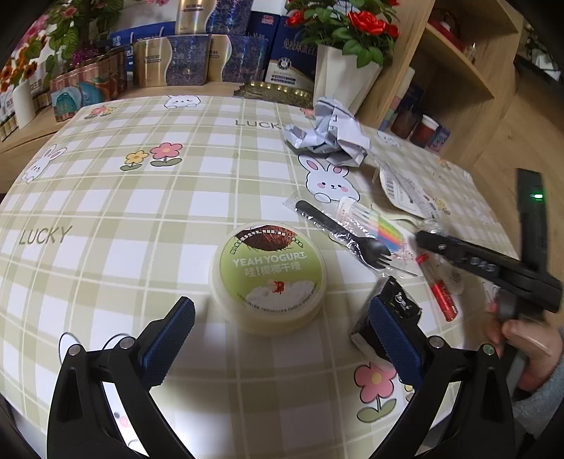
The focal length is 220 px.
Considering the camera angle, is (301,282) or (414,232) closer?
(301,282)

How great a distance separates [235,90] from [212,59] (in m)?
0.179

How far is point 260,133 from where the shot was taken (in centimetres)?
29.3

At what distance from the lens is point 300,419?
101 millimetres

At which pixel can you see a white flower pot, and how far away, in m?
[338,73], 0.399 m

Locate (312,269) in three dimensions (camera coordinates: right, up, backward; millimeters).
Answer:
(23, -25, -152)

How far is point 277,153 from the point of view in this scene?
26.8 cm

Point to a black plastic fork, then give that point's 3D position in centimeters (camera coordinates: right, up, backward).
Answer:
(342, 230), at (5.8, 0.5, -20.0)

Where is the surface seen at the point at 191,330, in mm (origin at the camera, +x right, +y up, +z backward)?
(-58, -62, -123)

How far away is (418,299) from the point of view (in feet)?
0.587

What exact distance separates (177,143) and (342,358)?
0.291 meters

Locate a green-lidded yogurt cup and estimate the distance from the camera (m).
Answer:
[267,275], 0.141 m

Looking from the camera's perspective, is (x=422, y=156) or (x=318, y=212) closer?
(x=318, y=212)

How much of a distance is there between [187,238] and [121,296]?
7.1cm

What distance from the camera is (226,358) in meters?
0.118

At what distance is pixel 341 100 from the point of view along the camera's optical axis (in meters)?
0.457

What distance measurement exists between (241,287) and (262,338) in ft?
0.122

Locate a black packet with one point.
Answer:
(397, 308)

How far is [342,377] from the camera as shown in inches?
4.90

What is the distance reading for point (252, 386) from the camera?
11.0cm

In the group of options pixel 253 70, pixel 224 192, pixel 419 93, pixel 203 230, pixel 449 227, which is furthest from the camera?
pixel 419 93
